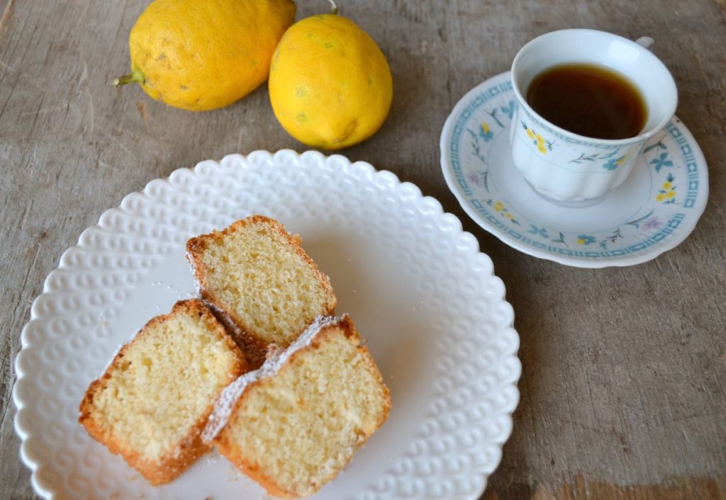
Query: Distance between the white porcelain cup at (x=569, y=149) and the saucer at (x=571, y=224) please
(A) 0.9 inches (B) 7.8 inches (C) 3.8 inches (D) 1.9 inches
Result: D
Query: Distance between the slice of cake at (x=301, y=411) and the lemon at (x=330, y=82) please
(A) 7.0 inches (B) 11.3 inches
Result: A
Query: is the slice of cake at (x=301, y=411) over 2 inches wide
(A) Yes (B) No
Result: A
